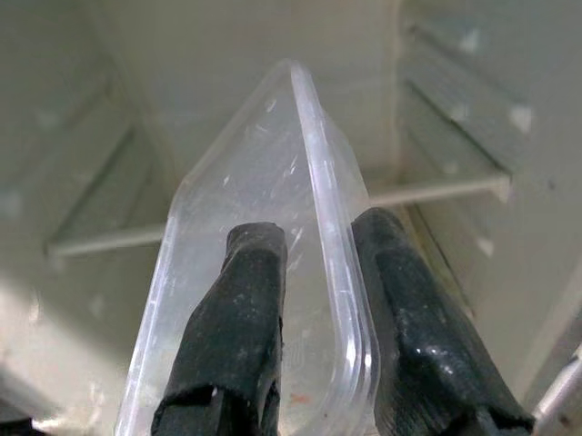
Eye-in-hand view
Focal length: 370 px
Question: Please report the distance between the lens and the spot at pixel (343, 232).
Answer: Around 88 millimetres

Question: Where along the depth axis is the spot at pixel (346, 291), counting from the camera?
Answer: Around 76 millimetres

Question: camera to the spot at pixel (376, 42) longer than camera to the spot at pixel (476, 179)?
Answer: Yes

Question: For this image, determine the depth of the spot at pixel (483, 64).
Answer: Around 273 millimetres

